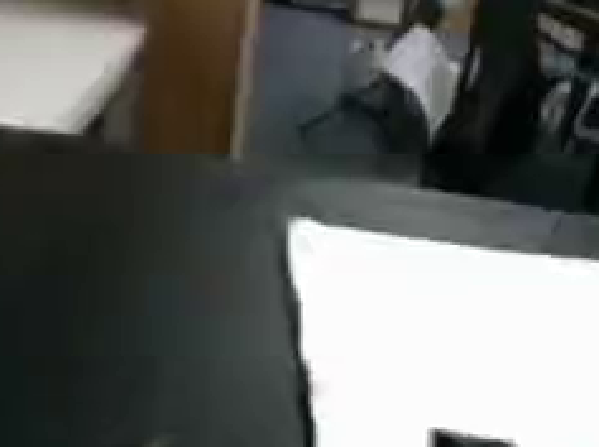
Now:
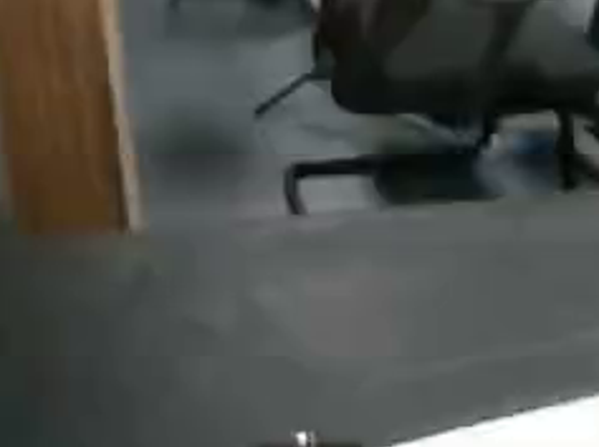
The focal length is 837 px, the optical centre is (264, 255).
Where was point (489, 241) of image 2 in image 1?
[524, 225]
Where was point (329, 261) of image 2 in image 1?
[385, 206]
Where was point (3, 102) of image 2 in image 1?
[139, 125]
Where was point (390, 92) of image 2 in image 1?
hidden
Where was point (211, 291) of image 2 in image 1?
[282, 201]
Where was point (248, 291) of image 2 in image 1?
[313, 207]
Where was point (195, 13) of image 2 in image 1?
[321, 141]
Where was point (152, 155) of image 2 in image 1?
hidden
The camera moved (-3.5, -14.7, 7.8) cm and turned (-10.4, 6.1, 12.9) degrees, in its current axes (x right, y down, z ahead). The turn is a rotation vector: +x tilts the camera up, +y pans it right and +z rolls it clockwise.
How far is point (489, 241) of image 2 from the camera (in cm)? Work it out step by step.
Match in image 1: (524, 225)
Lens distortion: small
Without the rotation = (524, 225) rotated by (10.4, -6.1, -12.9) degrees = (405, 26)
Disparity in y = 26 − 241 = -215 px
Pixels from centre = 26 − 255 = -229 px
Depth = (focal length × move down − pixels from centre × move ahead) / disparity = (837 × (-14.7) − (-229) × 7.8) / (-215) = (-12303.9 − (-1786.2)) / (-215) = -10517.7 / (-215) = 48.9 cm
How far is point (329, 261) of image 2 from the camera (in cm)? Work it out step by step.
Match in image 1: (385, 206)
Lens distortion: small
Without the rotation = (385, 206) rotated by (10.4, -6.1, -12.9) degrees = (266, 36)
Disparity in y = 36 − 261 = -225 px
Pixels from centre = 36 − 255 = -219 px
Depth = (focal length × move down − pixels from centre × move ahead) / disparity = (837 × (-14.7) − (-219) × 7.8) / (-225) = (-12303.9 − (-1708.2)) / (-225) = -10595.7 / (-225) = 47.1 cm
